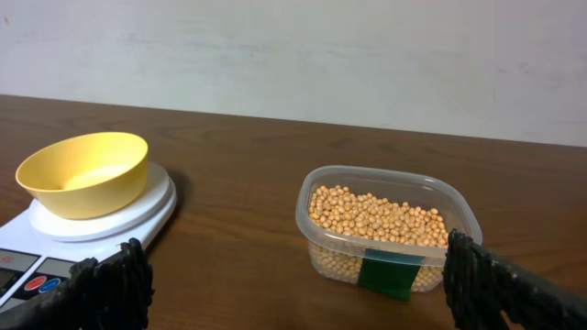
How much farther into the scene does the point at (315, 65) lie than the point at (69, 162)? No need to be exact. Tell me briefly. Around 9 inches, I think.
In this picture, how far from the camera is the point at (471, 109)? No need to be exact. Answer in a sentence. It's roughly 22 inches from the lens.
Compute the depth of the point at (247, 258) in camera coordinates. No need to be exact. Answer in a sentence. It's about 12 inches away.
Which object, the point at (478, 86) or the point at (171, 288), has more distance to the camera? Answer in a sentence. The point at (478, 86) is farther.
